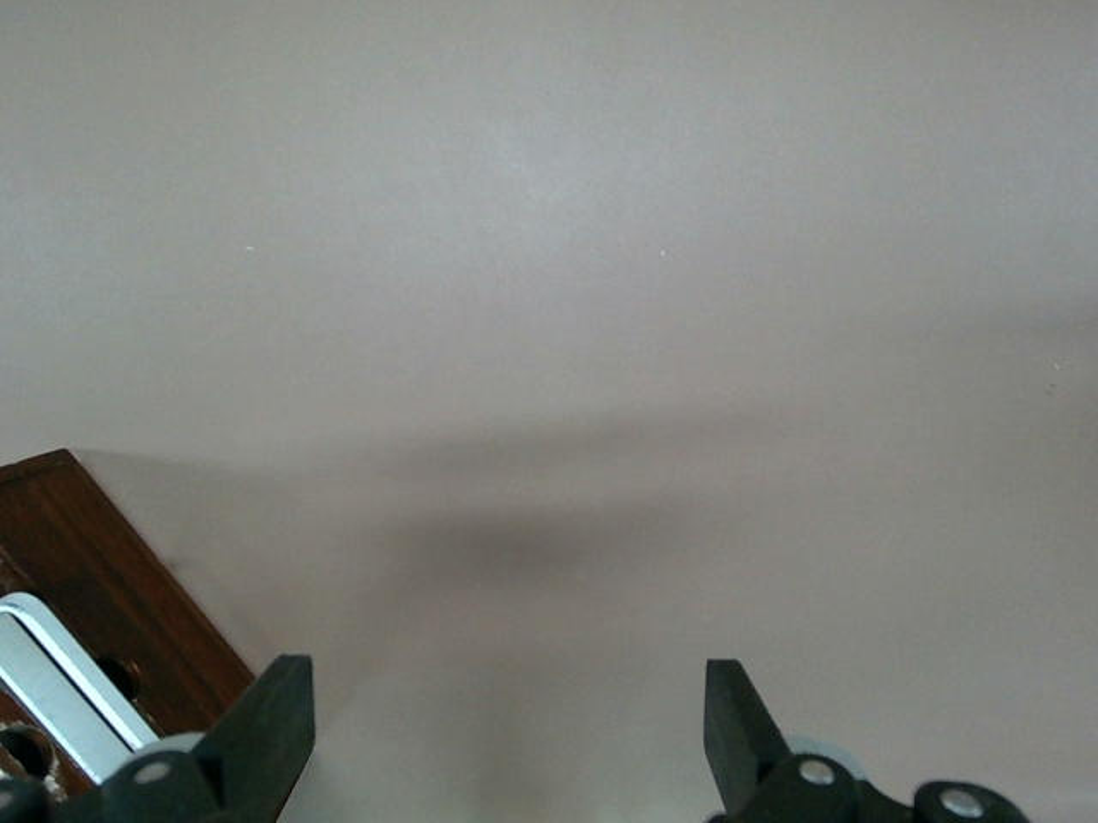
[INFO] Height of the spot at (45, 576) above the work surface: 104 millimeters
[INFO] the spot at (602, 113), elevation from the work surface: 0 millimeters
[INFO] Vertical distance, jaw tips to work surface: 391 millimeters
